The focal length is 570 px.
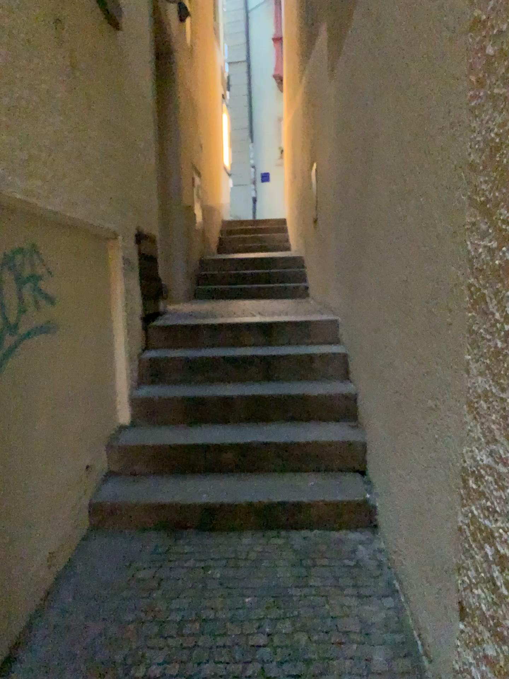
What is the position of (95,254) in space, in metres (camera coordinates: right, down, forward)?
(-0.84, -0.41, 3.03)

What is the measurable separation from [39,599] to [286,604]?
921 millimetres

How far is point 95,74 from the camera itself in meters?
2.90

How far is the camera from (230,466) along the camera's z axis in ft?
9.55

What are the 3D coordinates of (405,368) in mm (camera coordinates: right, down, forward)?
(513, 123, 1906)

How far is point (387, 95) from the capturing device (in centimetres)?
210

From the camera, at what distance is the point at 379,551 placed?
232cm

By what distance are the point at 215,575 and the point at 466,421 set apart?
1.31 meters

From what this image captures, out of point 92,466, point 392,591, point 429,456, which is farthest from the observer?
point 92,466

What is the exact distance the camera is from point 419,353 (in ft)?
5.71

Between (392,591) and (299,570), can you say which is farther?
(299,570)

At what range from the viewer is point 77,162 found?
8.41 ft

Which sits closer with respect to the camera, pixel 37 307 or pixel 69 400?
pixel 37 307

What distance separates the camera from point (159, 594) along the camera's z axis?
212 cm

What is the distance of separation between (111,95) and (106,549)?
2.44 metres

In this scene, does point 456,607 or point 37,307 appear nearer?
point 456,607

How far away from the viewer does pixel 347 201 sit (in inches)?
122

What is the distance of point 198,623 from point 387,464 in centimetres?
92

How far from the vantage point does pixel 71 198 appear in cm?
250

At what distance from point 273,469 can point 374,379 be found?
76 cm

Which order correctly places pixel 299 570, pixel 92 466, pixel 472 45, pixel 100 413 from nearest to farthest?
1. pixel 472 45
2. pixel 299 570
3. pixel 92 466
4. pixel 100 413

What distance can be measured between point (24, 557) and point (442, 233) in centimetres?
179

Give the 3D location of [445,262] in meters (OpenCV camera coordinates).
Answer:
(0.51, -0.18, 1.49)
